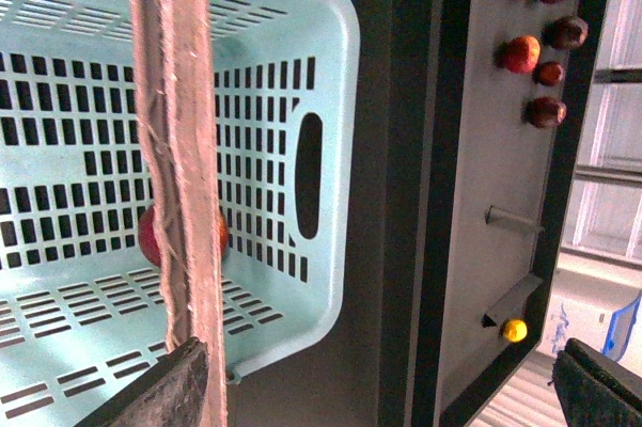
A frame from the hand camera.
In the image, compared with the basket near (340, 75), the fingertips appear lower.
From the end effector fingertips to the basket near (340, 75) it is 11 inches.
